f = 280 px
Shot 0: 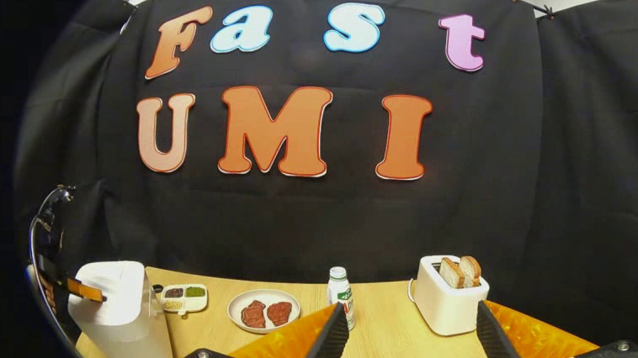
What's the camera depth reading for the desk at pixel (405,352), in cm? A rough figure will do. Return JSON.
{"value_cm": 47}
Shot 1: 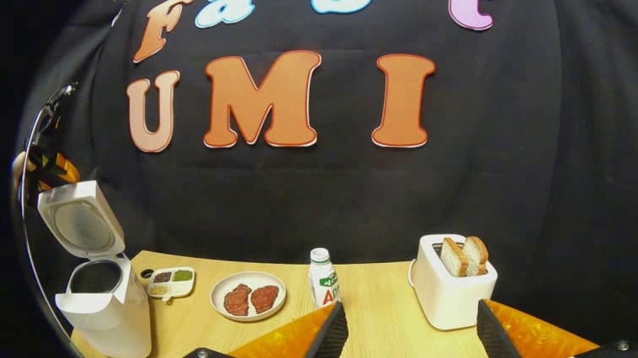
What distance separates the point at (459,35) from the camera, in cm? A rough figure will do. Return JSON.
{"value_cm": 63}
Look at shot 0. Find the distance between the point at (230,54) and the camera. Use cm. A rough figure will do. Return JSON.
{"value_cm": 83}
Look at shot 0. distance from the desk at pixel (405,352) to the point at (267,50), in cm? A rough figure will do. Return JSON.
{"value_cm": 106}
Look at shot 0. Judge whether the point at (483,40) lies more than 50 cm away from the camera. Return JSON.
{"value": true}
